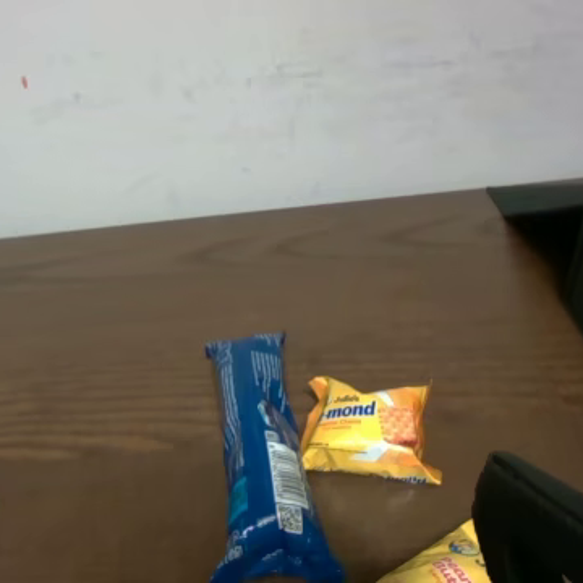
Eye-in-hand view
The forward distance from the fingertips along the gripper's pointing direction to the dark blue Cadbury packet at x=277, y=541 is eight centimetres.
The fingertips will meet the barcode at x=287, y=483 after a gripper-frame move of three centimetres to the right, eleven centimetres down and eleven centimetres forward.
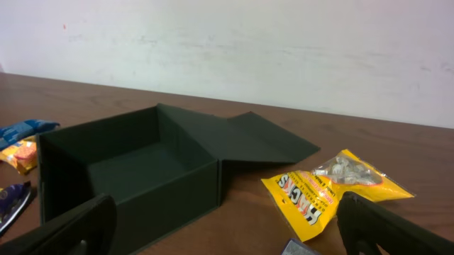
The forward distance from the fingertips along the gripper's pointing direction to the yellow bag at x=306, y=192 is sixteen centimetres.
